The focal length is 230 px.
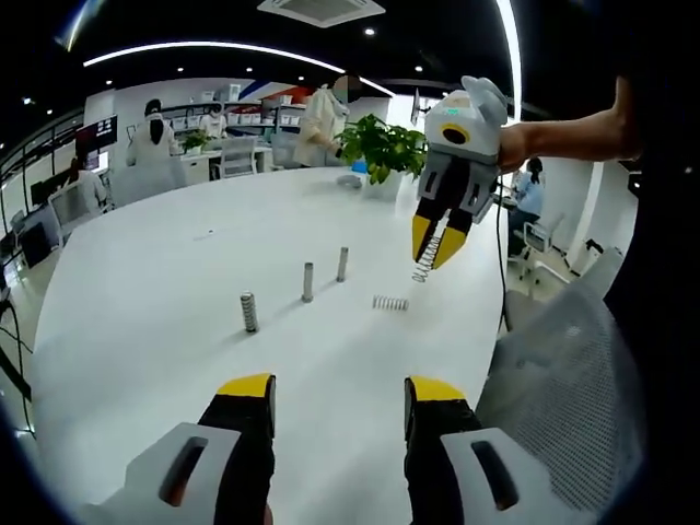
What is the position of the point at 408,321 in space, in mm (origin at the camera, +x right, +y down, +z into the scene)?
(93, 70, 317)

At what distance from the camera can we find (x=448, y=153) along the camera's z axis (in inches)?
8.20

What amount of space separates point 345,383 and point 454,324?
0.20 m

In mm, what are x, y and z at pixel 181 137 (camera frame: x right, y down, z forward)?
(-3486, -2883, 3407)

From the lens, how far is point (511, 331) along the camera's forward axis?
28.5 centimetres

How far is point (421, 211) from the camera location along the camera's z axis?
0.23 metres

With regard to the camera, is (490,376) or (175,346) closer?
(175,346)

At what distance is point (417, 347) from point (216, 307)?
27.7 centimetres

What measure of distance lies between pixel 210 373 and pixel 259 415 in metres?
0.18

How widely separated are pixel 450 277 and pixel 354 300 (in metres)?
0.22

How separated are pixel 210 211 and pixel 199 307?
0.43m

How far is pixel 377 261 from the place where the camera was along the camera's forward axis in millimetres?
447

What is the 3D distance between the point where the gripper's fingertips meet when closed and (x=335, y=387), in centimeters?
12.0

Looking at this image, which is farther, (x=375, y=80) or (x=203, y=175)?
(x=375, y=80)

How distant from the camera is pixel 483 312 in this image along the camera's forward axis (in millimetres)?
353

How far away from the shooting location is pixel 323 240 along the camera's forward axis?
1.638ft

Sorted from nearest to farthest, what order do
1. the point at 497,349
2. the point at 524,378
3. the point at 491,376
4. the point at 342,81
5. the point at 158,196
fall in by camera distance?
the point at 524,378
the point at 491,376
the point at 497,349
the point at 158,196
the point at 342,81

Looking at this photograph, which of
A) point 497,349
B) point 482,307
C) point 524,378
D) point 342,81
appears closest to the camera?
point 524,378

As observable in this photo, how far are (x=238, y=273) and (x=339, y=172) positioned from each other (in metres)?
1.16

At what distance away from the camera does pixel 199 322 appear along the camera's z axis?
0.846ft

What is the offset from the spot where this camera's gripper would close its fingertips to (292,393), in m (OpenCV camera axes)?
(-0.055, 0.063, 0.090)

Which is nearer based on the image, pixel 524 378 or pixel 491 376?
pixel 524 378

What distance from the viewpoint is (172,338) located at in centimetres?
22.4

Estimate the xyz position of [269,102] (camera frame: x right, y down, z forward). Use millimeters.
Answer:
(-1284, -2939, 3071)

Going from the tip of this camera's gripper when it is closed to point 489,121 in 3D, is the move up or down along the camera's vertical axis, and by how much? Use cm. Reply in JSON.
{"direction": "up", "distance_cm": 19.3}

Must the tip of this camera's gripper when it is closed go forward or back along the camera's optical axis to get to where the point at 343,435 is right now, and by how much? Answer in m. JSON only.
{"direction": "forward", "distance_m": 0.058}

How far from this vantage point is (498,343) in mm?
291
